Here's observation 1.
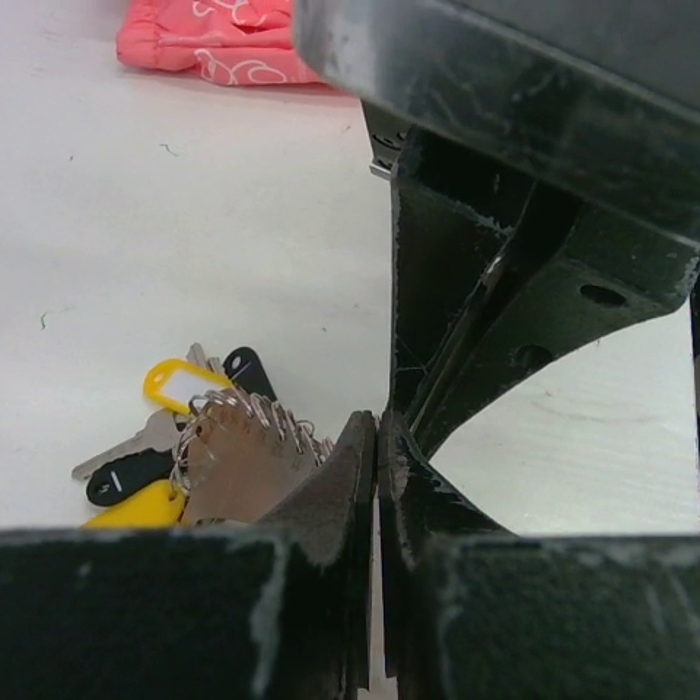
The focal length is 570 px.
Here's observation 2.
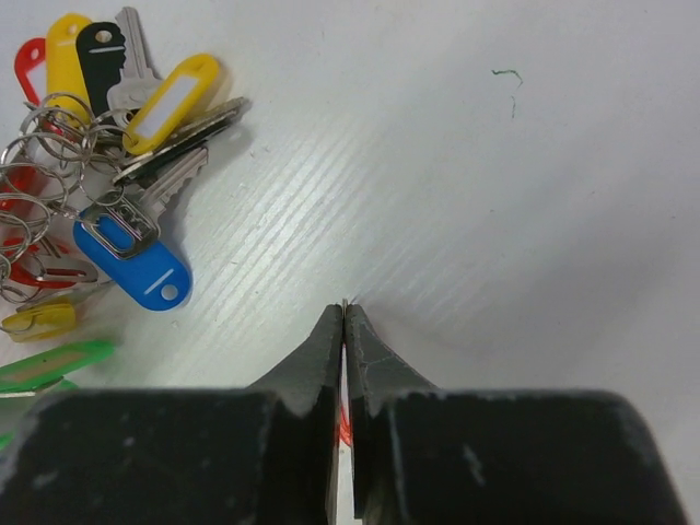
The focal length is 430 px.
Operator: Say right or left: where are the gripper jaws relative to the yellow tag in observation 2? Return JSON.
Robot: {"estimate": "right"}
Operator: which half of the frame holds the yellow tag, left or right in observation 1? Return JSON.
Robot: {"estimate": "left"}
